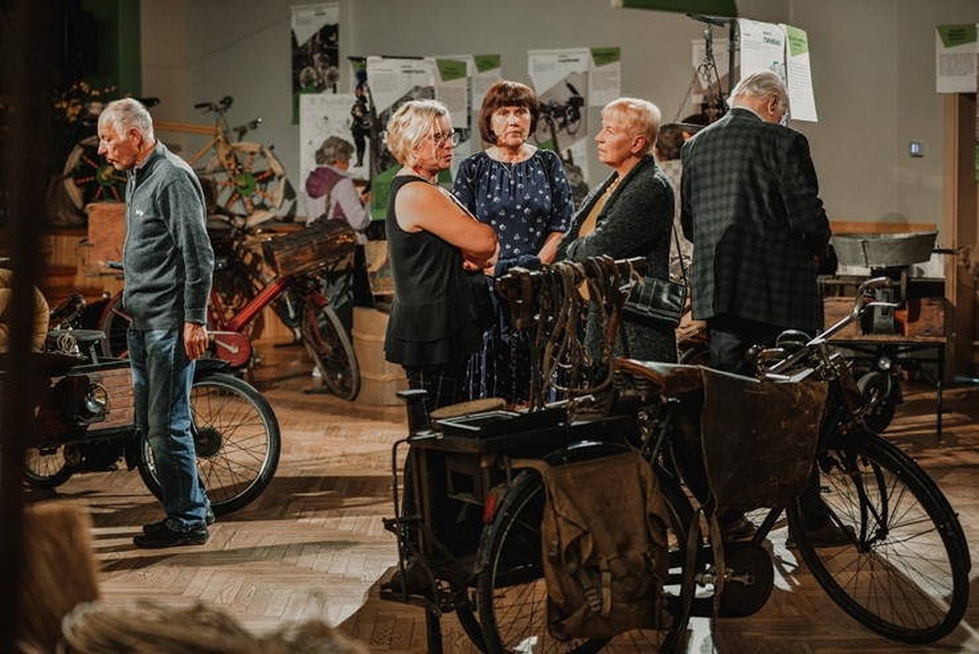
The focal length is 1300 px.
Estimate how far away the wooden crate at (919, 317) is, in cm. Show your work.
Opposite edges: (894, 317), (944, 317)
Actual size ≈ 27.6 cm
Size in the image = 944 - 894 = 50 px
Depth = focal length · actual size / size in the image = 1300 · 27.6 / 50 = 717.6 cm
